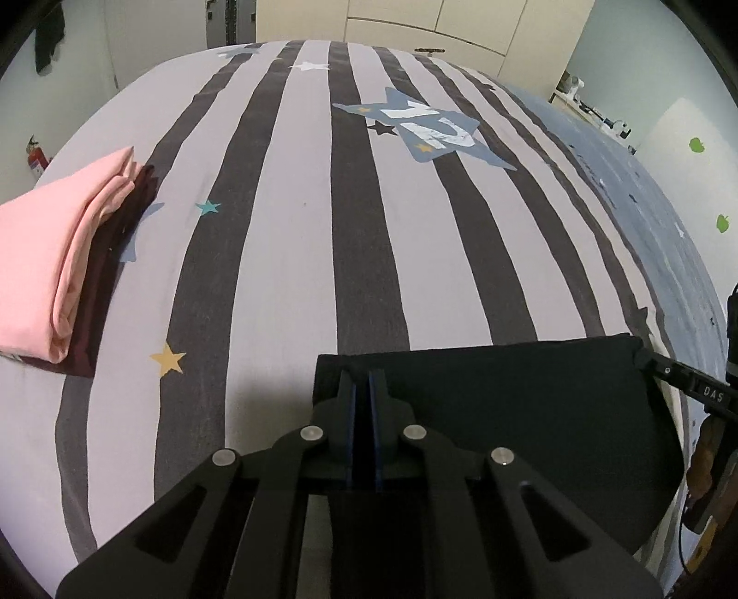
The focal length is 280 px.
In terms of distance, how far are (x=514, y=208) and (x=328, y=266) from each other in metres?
0.203

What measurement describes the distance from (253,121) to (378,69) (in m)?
0.299

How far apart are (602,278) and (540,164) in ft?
0.631

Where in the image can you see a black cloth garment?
[531, 396]

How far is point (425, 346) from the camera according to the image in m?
0.167

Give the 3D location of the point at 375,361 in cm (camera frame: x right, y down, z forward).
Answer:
(0.7, 3.1, 14.8)

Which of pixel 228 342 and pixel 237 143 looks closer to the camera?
pixel 228 342

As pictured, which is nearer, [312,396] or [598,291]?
[312,396]

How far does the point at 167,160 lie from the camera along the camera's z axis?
8.57 inches

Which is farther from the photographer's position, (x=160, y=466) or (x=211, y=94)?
(x=211, y=94)

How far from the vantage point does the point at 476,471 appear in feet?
0.205

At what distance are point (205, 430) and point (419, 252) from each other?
17.9 cm

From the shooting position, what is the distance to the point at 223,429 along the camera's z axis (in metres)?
0.127

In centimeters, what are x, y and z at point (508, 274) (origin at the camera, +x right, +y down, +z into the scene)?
(11.6, -2.3, 20.5)

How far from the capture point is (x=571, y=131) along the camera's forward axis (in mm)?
482

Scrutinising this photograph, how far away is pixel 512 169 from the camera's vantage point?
0.942 ft

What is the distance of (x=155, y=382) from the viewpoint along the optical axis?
0.130m

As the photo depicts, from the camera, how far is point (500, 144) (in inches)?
12.45
